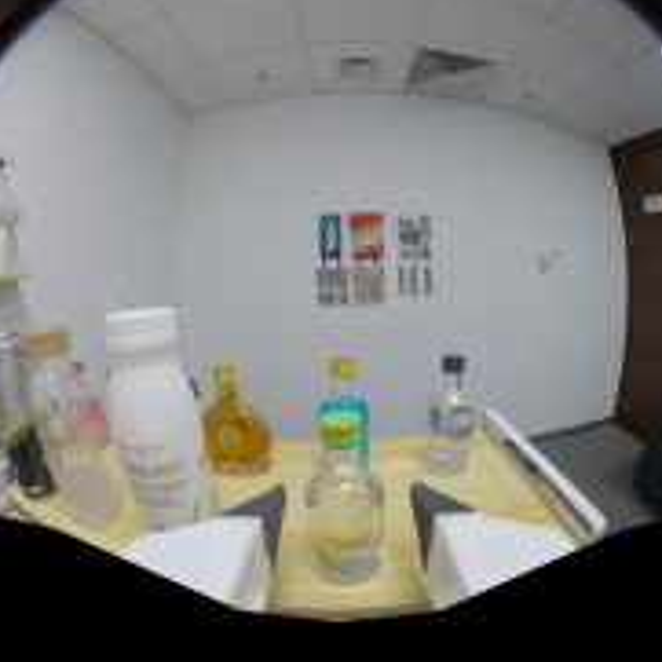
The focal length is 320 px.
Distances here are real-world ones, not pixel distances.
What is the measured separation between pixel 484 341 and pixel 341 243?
1.120 metres

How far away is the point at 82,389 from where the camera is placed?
167 millimetres

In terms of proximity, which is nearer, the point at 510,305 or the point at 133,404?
the point at 133,404

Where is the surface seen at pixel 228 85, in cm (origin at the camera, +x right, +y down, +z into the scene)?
(-67.3, -158.0, 151.1)

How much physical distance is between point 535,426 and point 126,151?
10.608 feet

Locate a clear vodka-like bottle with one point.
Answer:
(451, 418)

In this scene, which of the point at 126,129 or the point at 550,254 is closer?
the point at 126,129

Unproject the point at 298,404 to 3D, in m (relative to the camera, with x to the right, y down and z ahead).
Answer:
(-0.216, 0.476, 2.036)

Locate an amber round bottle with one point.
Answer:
(235, 429)

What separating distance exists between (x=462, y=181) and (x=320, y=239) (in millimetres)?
1014

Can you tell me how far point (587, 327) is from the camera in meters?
1.884

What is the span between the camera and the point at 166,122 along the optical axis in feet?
4.999

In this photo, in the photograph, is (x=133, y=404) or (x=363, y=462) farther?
(x=363, y=462)

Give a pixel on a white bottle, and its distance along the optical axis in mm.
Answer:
[151, 422], 125 mm

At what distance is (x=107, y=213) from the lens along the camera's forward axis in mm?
1167

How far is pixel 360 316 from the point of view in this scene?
194.2cm

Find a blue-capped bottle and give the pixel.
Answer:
(341, 404)

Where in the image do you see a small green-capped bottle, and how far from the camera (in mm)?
(345, 506), 127 mm

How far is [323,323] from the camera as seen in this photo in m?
1.956

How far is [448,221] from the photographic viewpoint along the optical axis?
72.22 inches

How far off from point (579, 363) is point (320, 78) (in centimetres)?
277.0

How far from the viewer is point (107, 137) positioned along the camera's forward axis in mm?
1013
